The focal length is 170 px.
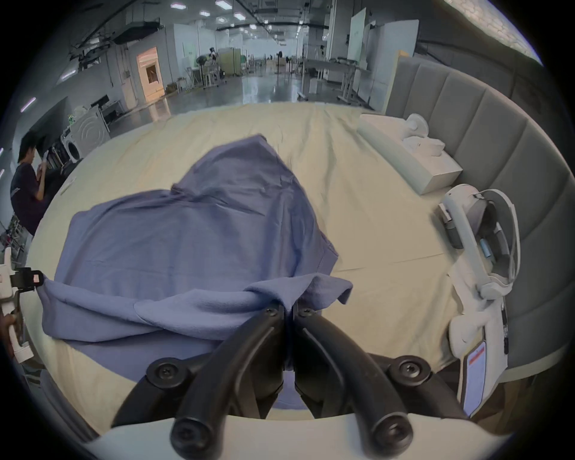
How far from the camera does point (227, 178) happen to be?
0.865 feet

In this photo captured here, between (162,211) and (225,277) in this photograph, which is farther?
(162,211)

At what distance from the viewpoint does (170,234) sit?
0.23 m

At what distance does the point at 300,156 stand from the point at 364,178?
14.2cm

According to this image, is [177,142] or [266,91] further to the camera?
[266,91]

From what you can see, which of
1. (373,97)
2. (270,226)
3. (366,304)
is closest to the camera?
(366,304)

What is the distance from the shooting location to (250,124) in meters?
0.45

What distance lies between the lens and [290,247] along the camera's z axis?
0.704ft

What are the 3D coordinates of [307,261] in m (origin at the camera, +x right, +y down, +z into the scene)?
(0.024, 0.037, 0.200)

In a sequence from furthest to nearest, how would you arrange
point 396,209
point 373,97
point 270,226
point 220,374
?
point 373,97, point 396,209, point 270,226, point 220,374

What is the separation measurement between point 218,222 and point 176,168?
0.22m

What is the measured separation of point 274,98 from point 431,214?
322.4 centimetres

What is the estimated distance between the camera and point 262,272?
0.20m

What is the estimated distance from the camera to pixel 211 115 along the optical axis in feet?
1.72

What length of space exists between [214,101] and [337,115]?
3309 mm

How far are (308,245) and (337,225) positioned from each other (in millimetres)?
67

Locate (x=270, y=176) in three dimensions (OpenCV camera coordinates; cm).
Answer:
(-2.9, -9.3, 28.3)

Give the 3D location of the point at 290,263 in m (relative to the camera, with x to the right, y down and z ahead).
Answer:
(0.003, 0.041, 0.205)

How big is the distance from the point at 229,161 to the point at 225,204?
0.09 meters

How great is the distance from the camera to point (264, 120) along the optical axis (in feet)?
1.54

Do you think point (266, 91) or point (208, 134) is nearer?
point (208, 134)

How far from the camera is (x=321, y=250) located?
0.692 ft

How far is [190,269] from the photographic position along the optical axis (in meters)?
0.20
